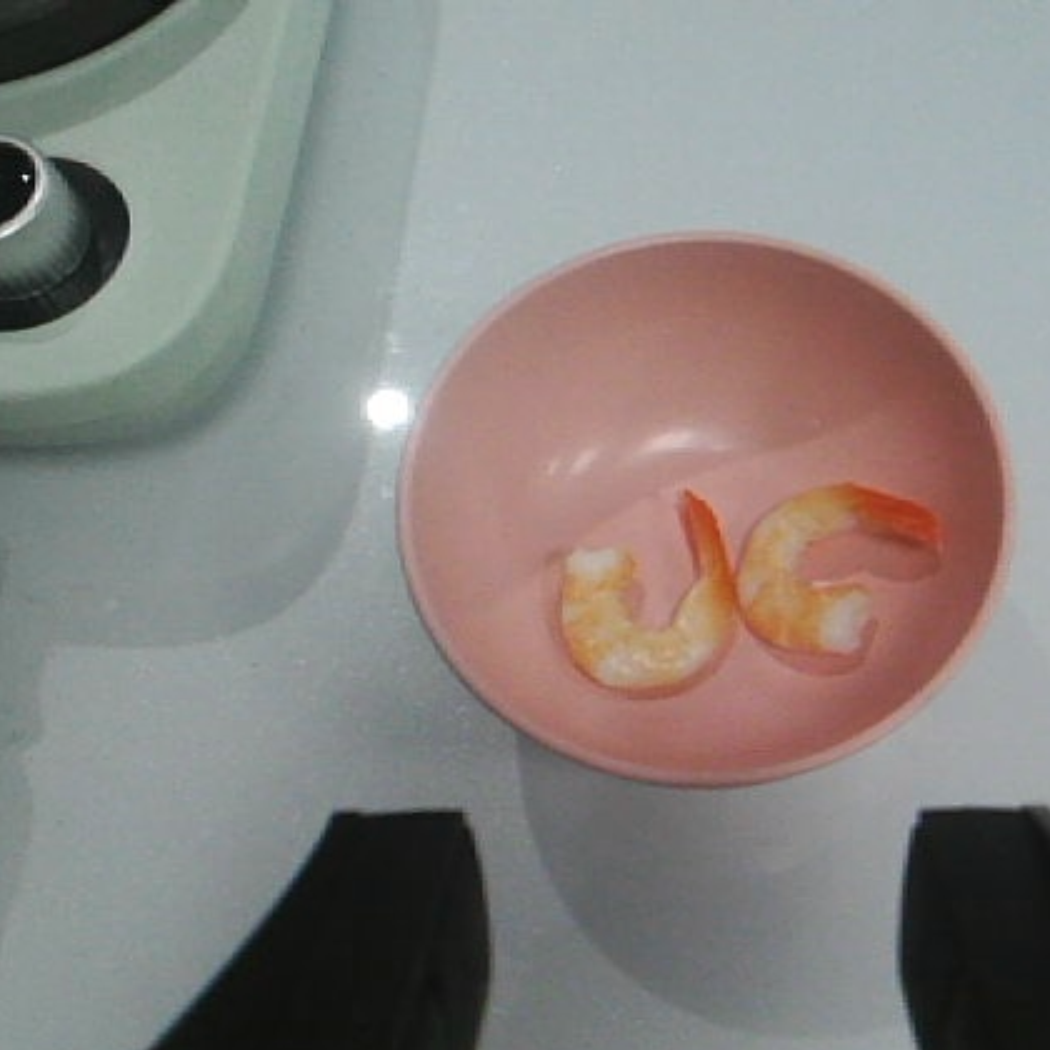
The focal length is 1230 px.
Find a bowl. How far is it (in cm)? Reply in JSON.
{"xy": [736, 368], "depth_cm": 32.4}
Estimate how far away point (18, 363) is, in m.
0.291
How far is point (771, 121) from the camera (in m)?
0.390
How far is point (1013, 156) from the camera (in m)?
0.383
